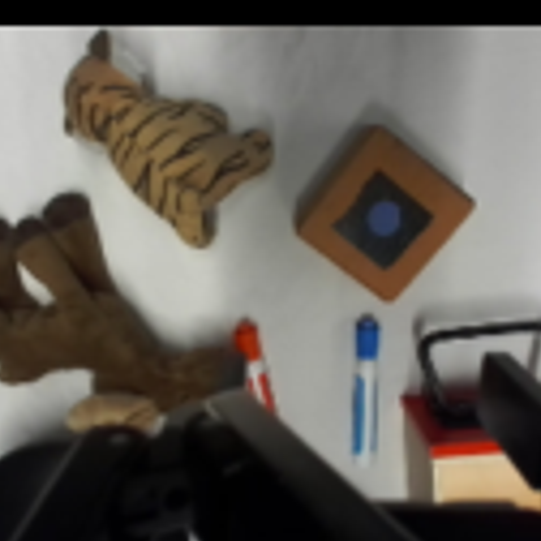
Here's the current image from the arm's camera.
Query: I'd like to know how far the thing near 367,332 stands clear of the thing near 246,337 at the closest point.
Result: 2.6 inches.
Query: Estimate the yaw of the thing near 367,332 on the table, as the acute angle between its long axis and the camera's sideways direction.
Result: 88 degrees.
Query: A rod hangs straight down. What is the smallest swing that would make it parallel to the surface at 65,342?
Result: 86 degrees.
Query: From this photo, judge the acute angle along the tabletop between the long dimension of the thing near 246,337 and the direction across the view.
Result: 76 degrees.
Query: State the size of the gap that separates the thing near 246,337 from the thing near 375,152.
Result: 3.2 inches.
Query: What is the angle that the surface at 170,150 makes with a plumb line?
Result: 64 degrees.
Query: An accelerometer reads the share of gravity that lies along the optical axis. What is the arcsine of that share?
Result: 77 degrees.
